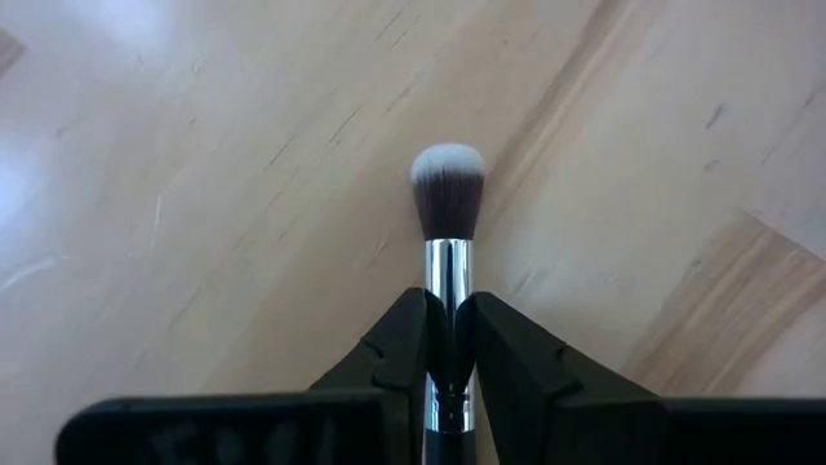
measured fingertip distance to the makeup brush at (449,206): 3.2 cm
